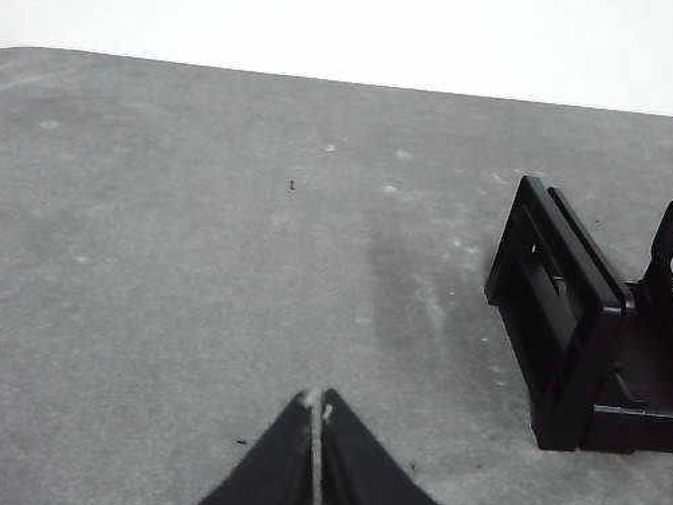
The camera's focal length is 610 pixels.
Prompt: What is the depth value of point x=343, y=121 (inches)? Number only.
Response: 23.8

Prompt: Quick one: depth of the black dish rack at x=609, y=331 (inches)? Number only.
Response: 9.4

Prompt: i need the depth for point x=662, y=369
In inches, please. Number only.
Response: 12.9

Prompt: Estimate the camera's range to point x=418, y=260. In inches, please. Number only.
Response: 15.7

